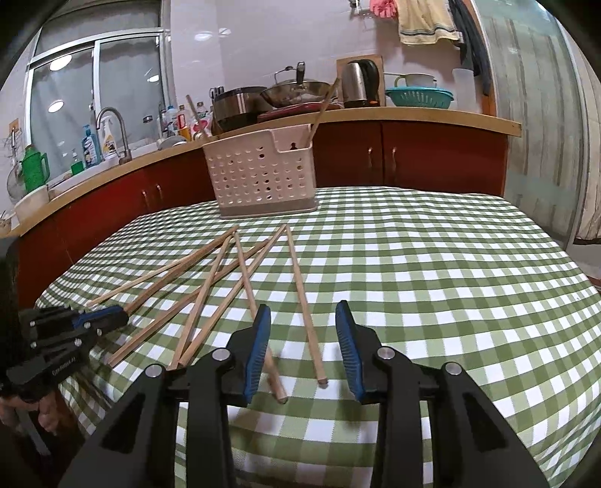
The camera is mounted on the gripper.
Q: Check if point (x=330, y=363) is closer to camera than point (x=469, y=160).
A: yep
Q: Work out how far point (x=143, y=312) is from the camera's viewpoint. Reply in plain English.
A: The camera sees point (x=143, y=312) at a depth of 201 mm.
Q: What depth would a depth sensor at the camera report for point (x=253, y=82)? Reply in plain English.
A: The estimated depth of point (x=253, y=82) from the camera is 1238 mm.
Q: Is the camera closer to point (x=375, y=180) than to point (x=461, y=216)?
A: nope
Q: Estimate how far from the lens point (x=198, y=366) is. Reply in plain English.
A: Point (x=198, y=366) has a depth from the camera of 66 mm.
